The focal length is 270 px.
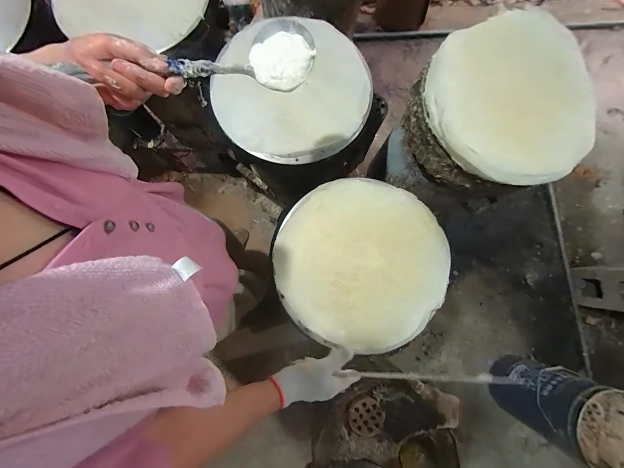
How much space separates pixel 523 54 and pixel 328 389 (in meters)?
0.778

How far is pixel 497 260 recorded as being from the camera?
55.13 inches

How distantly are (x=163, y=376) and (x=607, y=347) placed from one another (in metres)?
2.100

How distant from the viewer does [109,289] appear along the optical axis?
0.193 meters

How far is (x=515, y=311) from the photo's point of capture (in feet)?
4.486

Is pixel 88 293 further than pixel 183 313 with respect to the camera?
No

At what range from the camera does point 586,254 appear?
4.675 feet

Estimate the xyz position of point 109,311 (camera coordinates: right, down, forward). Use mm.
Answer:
(-140, 54, 185)

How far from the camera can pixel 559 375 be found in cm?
103.8

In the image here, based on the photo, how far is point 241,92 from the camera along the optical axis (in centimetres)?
65.6

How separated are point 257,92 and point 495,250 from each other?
1.400 m

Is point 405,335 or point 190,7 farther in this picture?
point 190,7

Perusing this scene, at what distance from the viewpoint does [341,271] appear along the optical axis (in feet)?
1.961

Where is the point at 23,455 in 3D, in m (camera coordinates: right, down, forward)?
(-0.146, 0.111, 0.135)

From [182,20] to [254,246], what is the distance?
915 millimetres

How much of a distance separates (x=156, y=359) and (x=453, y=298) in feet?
4.810

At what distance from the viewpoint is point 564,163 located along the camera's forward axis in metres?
0.552

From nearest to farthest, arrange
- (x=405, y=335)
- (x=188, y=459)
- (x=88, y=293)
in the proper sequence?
(x=88, y=293)
(x=188, y=459)
(x=405, y=335)

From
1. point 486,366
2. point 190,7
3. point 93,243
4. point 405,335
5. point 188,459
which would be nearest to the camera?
point 93,243

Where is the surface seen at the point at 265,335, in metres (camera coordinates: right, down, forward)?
(-0.225, 0.496, 1.307)

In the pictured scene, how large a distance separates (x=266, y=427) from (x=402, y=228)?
1.270 meters

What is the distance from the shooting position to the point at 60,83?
0.657ft

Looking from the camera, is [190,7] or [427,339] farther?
[427,339]
